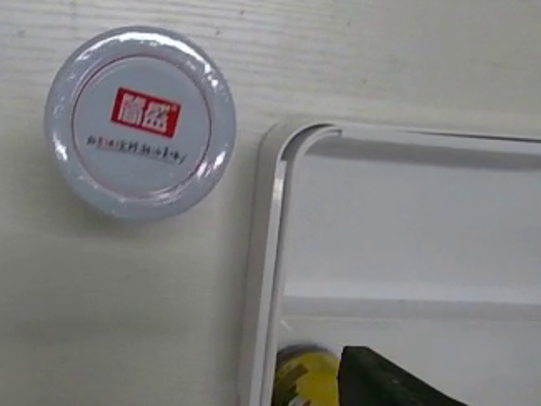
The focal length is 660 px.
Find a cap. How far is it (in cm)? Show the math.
Location: (140, 105)
Edge pixels: (98, 36), (185, 210)
Apparent size = √((185 − 98)² + (210 − 36)²) = 195 px
True size ≈ 6.0 cm
Depth = focal length × true size ÷ apparent size = 660 × 6.0 ÷ 195 = 20.3 cm
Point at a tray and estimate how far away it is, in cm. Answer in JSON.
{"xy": [465, 278], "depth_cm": 32.9}
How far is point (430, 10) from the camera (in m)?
0.301
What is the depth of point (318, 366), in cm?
29.2
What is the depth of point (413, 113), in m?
0.312
